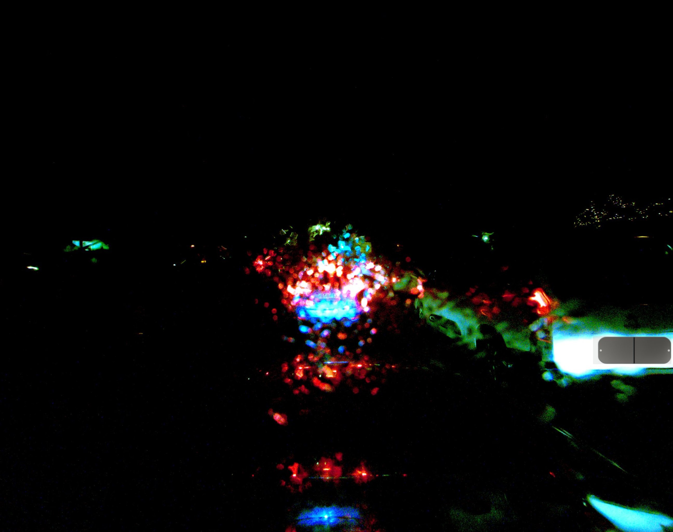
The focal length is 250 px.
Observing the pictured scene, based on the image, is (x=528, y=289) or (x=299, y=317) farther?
(x=299, y=317)

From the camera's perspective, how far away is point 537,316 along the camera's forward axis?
2549mm

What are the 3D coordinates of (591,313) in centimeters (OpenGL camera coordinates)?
(245, -48, -247)

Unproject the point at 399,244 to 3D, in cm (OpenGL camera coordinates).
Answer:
(1102, 379, -4758)

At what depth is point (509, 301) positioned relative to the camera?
111 inches

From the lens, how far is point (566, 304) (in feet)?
8.22

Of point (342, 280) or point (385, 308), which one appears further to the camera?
point (385, 308)

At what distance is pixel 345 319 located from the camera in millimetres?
5522

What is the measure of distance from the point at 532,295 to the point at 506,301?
288 millimetres

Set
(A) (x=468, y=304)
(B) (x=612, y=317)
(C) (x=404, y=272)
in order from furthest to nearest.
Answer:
(C) (x=404, y=272), (A) (x=468, y=304), (B) (x=612, y=317)

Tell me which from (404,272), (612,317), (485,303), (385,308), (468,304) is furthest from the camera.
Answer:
(404,272)

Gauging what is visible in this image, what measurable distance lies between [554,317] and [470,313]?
1180mm

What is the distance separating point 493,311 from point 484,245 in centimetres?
97

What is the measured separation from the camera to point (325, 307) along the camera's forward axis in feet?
18.2

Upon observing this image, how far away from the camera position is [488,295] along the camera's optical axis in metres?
3.23

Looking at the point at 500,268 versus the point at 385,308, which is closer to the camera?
the point at 500,268

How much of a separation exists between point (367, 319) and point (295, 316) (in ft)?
5.22

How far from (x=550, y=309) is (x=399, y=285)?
8172mm

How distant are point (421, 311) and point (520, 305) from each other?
11.3ft

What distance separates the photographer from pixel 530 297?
2591mm

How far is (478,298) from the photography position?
3482 millimetres

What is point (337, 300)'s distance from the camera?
5566 millimetres

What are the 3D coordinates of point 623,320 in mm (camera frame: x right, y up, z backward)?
(2732, -539, -2437)
